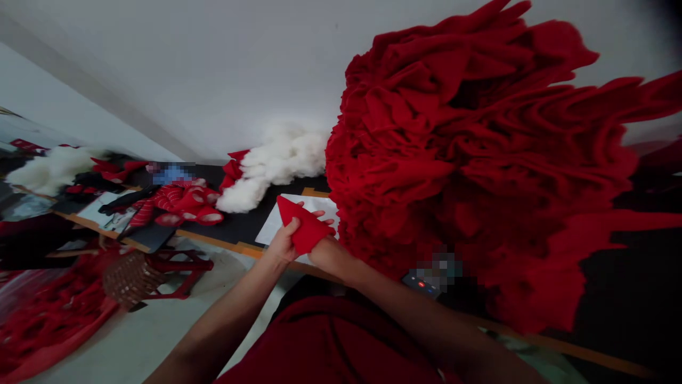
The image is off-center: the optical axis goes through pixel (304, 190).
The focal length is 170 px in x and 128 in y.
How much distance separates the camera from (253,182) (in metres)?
0.645

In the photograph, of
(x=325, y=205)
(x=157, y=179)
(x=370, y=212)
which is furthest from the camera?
(x=157, y=179)

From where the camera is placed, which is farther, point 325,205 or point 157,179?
point 157,179

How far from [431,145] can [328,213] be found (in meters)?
0.418

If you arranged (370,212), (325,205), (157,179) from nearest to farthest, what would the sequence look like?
(370,212)
(325,205)
(157,179)

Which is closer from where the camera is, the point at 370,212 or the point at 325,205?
the point at 370,212

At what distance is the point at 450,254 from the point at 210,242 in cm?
74.0

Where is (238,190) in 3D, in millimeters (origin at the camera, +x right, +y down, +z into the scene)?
(-256, -1, 652)

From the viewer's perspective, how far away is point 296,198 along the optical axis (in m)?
0.635

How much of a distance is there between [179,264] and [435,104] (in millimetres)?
1952

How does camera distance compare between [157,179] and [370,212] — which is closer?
[370,212]

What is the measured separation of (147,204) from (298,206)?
82.9cm

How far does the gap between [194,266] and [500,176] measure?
1.855 meters

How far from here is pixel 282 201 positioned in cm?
35.6

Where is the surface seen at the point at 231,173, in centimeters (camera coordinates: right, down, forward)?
(-34.2, -10.6, 78.4)

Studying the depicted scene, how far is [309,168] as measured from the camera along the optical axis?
0.630m

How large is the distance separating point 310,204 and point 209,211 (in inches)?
16.42

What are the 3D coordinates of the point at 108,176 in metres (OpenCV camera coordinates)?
(-1.270, -0.123, 1.086)

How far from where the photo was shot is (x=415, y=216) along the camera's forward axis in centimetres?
32.8

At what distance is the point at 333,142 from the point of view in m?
0.362

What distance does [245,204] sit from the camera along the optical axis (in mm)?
636

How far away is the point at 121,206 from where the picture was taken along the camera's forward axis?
0.868 meters

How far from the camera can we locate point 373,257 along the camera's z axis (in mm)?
402
